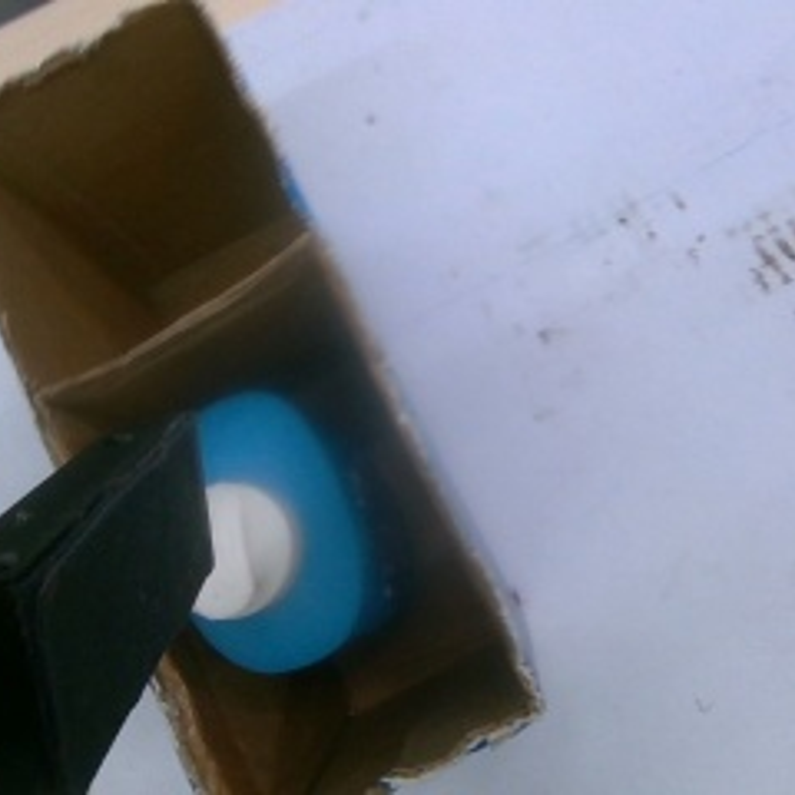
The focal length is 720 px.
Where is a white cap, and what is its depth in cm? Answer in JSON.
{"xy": [253, 528], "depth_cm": 16.7}
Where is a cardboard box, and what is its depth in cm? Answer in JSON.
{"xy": [170, 293], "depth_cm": 37.5}
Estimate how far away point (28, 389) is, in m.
0.206
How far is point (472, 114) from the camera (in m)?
0.396
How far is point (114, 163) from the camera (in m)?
0.285
